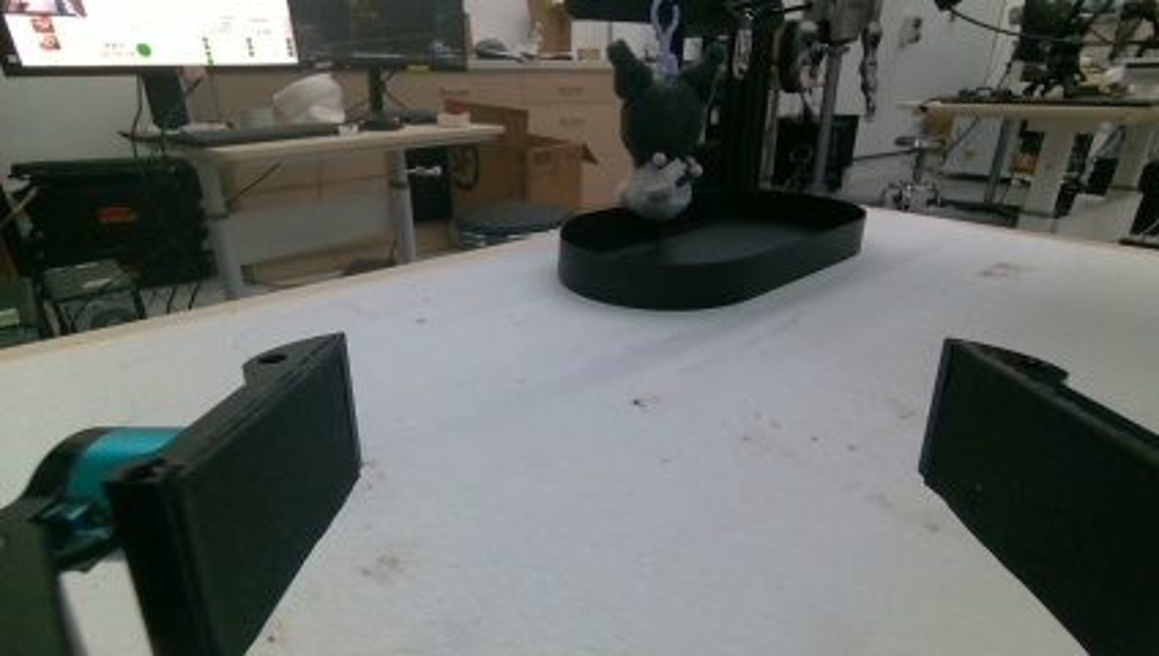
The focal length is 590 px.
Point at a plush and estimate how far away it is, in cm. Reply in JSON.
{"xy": [665, 102], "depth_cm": 44.4}
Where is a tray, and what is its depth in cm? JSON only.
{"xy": [613, 266], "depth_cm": 36.7}
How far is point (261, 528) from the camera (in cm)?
6.7
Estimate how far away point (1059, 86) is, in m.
1.83
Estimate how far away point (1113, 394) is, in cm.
27.0
